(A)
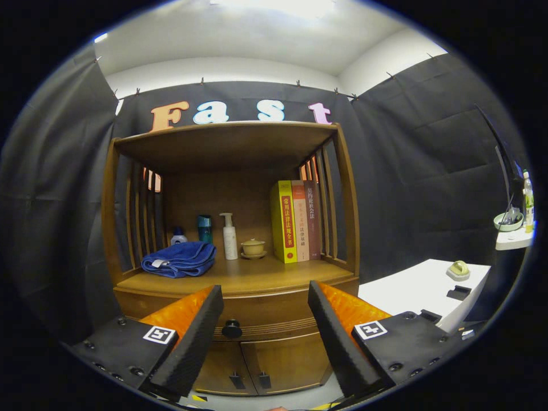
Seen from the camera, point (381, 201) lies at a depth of 1.480 m.
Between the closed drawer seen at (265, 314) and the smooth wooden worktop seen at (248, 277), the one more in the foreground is the closed drawer.
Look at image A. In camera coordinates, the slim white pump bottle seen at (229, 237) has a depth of 0.679 m.
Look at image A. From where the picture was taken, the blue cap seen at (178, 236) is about 0.637 m away.
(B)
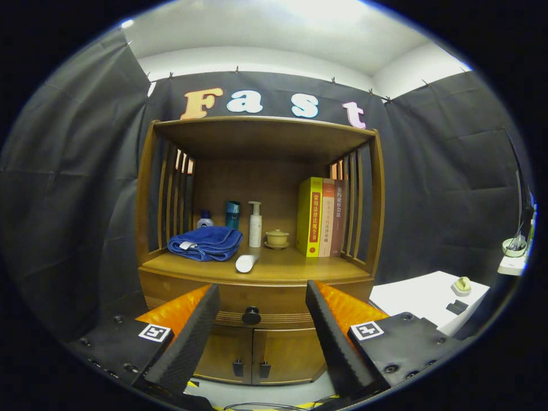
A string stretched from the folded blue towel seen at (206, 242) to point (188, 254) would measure 0.070 m.
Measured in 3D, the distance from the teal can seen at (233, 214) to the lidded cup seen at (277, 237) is 0.197 m.
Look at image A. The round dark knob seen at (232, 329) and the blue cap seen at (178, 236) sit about 0.485 m from each other.
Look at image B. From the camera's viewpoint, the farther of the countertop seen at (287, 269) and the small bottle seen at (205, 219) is the small bottle.
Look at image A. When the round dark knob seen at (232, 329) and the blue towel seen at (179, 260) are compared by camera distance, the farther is the blue towel.
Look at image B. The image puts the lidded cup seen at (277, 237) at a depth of 0.675 m.
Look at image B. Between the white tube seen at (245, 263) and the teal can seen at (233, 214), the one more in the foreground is the white tube.
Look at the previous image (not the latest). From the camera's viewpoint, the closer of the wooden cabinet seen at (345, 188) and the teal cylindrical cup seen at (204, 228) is the wooden cabinet.
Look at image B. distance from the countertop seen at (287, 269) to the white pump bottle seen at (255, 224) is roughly 0.308 m
